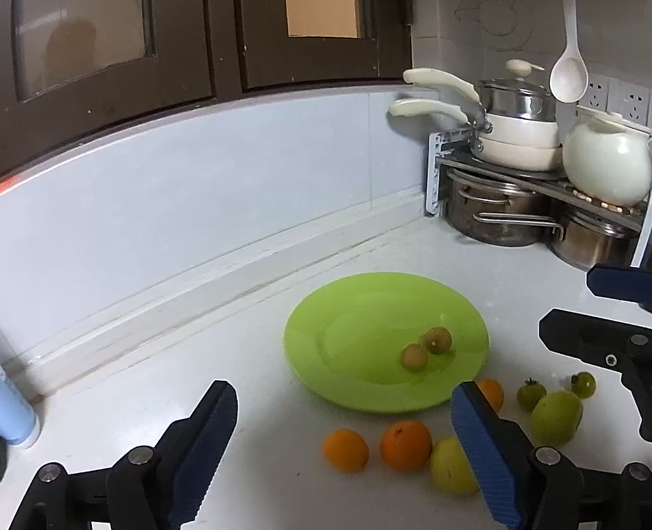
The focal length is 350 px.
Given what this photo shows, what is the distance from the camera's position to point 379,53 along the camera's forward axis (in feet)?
1.81

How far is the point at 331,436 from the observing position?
0.828ft

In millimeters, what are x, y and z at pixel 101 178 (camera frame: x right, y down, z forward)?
(-247, -100, 320)

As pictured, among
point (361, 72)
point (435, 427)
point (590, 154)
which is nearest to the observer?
point (435, 427)

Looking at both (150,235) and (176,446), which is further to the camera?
(150,235)

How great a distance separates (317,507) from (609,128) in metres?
0.55

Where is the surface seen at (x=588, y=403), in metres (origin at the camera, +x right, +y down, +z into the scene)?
(0.267, 0.136, 0.259)

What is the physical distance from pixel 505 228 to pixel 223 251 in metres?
0.44

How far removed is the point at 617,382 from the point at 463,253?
0.32 m

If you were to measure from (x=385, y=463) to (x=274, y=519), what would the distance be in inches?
4.01

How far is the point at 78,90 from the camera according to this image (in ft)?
1.00

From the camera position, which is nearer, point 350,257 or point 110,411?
point 110,411

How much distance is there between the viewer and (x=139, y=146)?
33.5 cm

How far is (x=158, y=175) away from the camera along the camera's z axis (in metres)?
0.36

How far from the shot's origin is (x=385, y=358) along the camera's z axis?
0.35m

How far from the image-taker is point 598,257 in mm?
440

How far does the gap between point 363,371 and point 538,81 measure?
21.83 inches

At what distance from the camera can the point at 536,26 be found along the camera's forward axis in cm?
43.9

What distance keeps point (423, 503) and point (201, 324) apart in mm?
338

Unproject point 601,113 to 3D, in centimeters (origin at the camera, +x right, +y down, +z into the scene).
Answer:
(37.1, -22.1, 33.3)

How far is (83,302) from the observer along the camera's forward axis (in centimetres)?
34.8

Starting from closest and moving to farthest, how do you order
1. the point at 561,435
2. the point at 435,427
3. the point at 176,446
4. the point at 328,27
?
the point at 176,446, the point at 561,435, the point at 435,427, the point at 328,27

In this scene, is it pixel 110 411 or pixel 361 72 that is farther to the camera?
pixel 361 72
